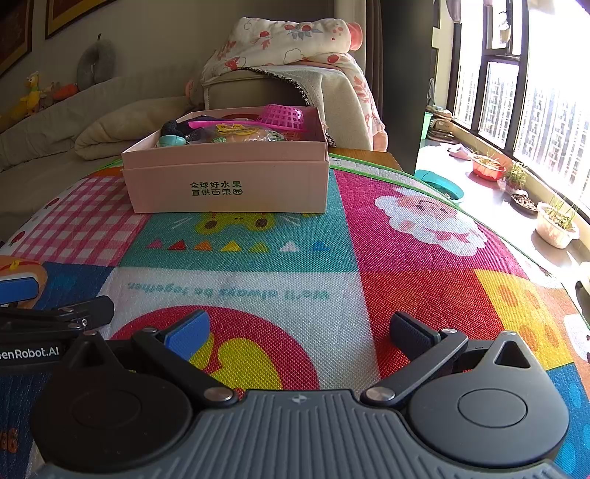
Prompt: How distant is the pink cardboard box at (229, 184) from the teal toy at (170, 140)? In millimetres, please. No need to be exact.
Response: Roughly 86 millimetres

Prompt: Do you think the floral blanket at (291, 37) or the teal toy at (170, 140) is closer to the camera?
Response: The teal toy

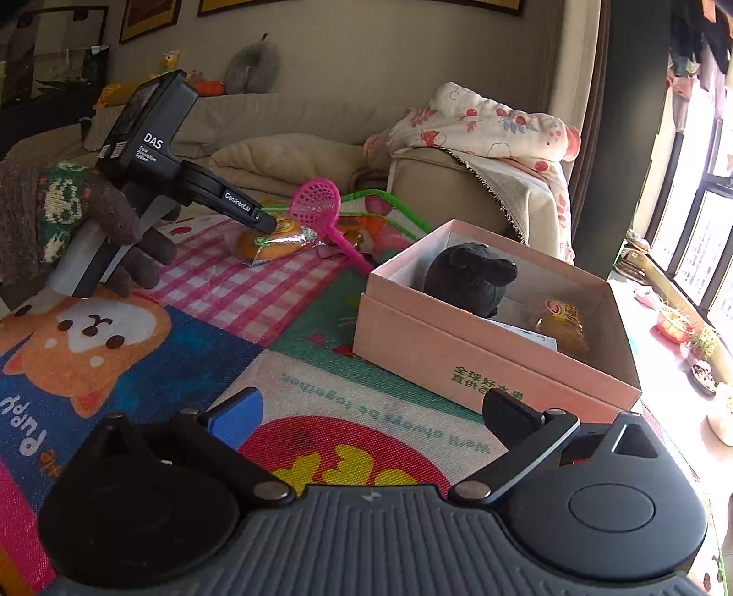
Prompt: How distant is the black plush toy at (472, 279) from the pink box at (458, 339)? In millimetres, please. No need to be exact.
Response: Roughly 80 millimetres

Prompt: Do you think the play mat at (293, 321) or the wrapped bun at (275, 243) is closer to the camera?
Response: The play mat

